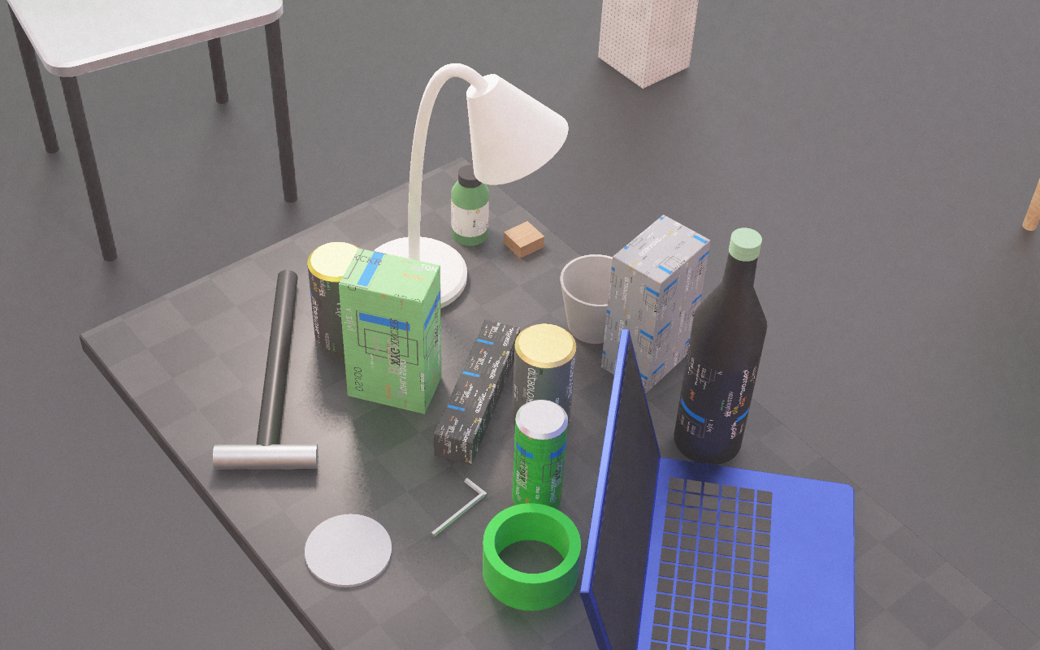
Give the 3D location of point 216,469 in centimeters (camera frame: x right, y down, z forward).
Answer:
(-32.7, 15.6, 152.4)

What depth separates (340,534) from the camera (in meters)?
1.47

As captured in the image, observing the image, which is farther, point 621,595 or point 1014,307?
point 1014,307

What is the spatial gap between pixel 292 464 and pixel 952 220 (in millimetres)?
1836

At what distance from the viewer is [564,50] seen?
3304 mm

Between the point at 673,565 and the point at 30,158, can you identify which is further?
the point at 30,158

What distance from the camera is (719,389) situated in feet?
4.83

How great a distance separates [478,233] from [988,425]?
118.7cm

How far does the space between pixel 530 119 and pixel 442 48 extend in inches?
71.77

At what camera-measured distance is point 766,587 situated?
1.43m

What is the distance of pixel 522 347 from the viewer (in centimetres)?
150.9

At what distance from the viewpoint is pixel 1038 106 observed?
3.21 m

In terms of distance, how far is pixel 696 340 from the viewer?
4.767 ft

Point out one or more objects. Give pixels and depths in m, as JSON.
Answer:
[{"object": "hex key", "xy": [462, 509], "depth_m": 1.499}, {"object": "bottle", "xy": [470, 209], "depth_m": 1.759}]

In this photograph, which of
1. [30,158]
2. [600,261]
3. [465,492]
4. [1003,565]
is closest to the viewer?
[465,492]

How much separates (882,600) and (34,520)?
1451 millimetres

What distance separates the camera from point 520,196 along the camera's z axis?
9.603 ft

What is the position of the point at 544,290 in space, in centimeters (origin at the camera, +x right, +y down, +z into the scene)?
(3.1, -4.3, 174.9)
